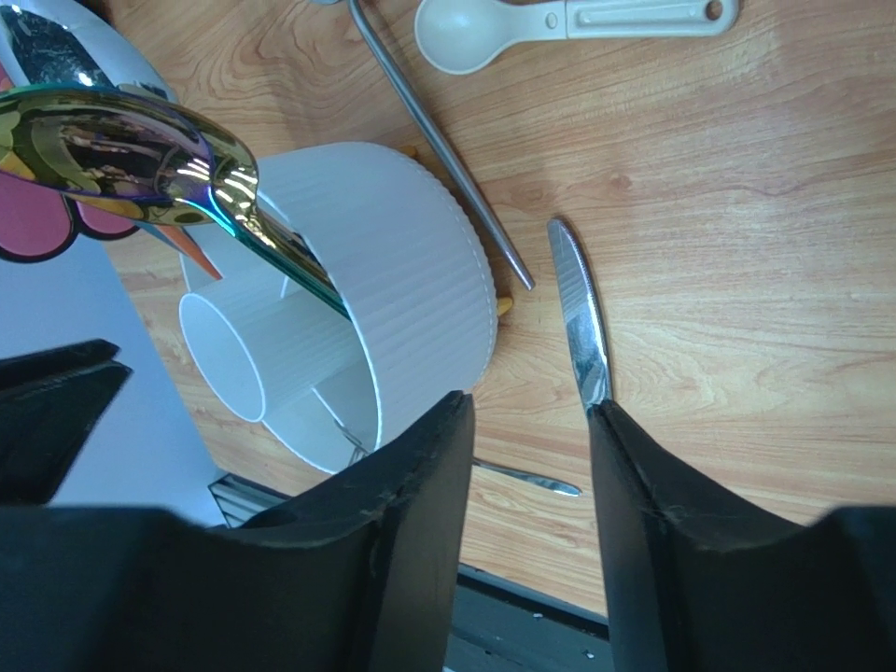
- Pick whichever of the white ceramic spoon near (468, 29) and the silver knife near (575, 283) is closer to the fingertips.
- the silver knife
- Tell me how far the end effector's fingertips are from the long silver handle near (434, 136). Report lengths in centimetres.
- 18.0 cm
